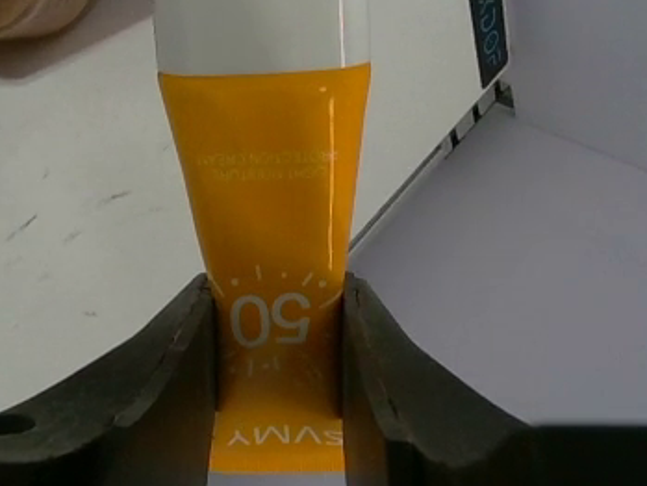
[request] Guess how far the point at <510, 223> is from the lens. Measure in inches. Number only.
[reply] 21.1
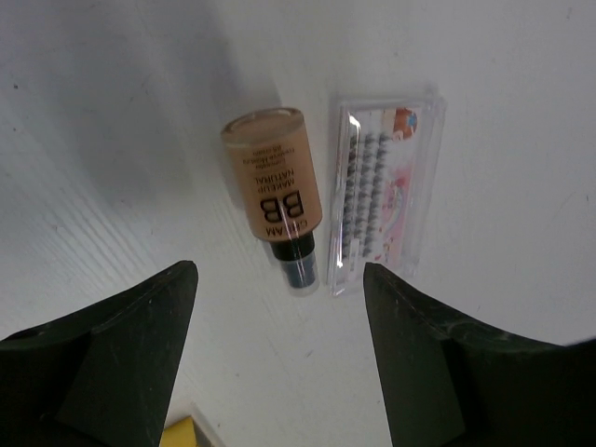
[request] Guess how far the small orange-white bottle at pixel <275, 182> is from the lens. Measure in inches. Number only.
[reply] 6.0
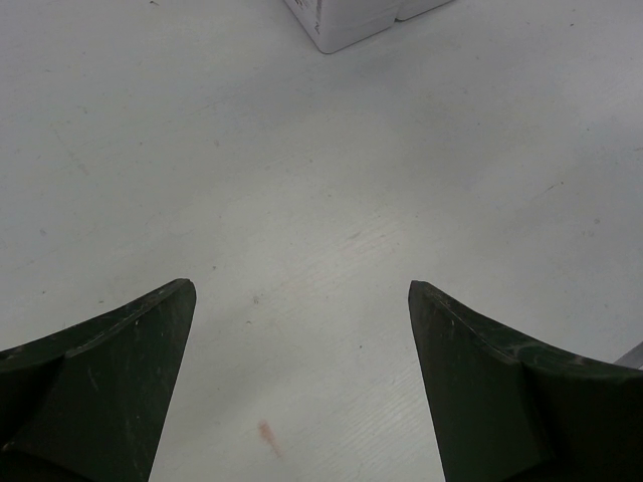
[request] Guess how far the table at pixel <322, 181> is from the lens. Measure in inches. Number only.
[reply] 14.4
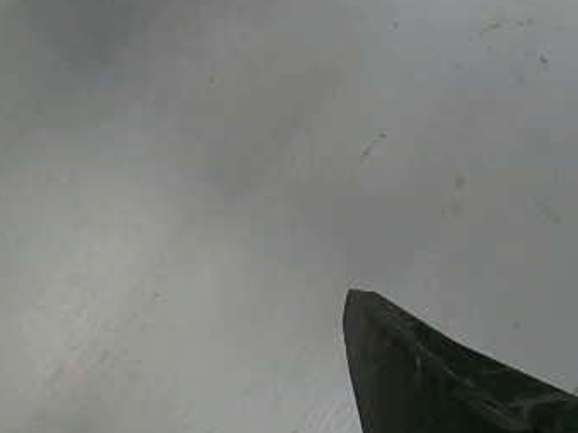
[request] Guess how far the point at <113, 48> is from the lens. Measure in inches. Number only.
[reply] 14.2
